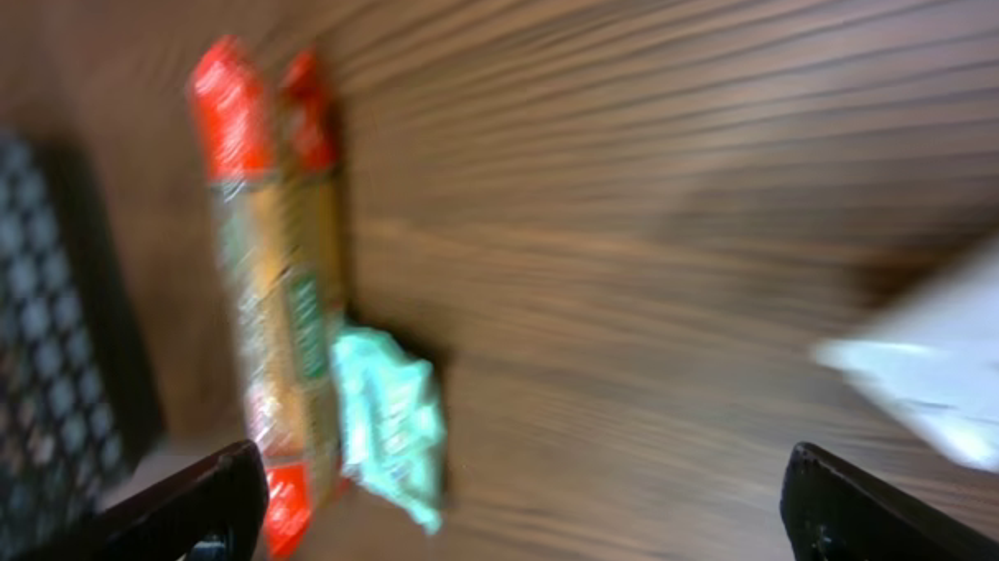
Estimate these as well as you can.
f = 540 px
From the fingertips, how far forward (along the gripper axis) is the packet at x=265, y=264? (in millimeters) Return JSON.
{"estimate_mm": 206}
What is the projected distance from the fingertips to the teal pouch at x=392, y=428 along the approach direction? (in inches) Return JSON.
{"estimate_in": 7.0}
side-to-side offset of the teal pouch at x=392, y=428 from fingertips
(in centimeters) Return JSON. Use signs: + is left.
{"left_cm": 7.8}
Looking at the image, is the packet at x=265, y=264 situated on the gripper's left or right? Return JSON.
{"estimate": "left"}
